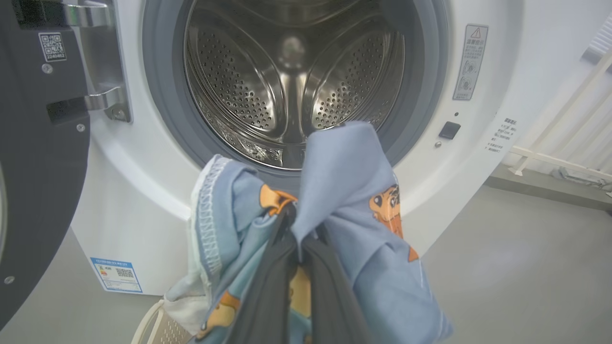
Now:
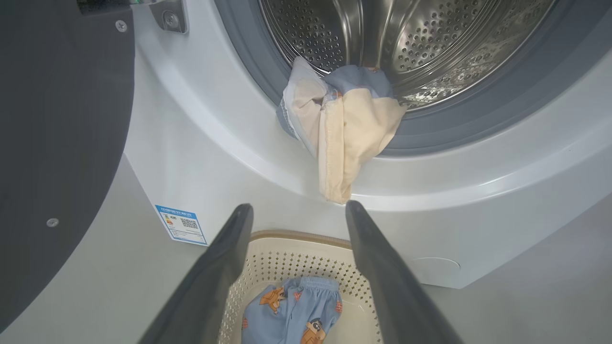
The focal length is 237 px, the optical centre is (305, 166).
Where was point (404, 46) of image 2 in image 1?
[319, 109]
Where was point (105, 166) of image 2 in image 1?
[57, 230]
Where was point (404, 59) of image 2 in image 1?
[320, 120]
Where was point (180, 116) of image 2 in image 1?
[121, 181]
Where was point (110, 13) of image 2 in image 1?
[73, 120]
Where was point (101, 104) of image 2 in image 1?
[60, 184]
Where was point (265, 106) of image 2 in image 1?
[194, 170]
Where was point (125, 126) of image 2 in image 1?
[77, 198]
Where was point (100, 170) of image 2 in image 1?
[53, 234]
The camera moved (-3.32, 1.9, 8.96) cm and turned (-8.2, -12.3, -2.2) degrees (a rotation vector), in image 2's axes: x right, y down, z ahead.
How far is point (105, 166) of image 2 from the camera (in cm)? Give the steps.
Match in image 1: (57, 230)
Lens distortion: too large to triangulate
Estimated depth ~ 18.1 cm
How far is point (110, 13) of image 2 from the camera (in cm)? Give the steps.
Match in image 1: (73, 120)
Lens distortion: too large to triangulate
Estimated depth ~ 14.3 cm
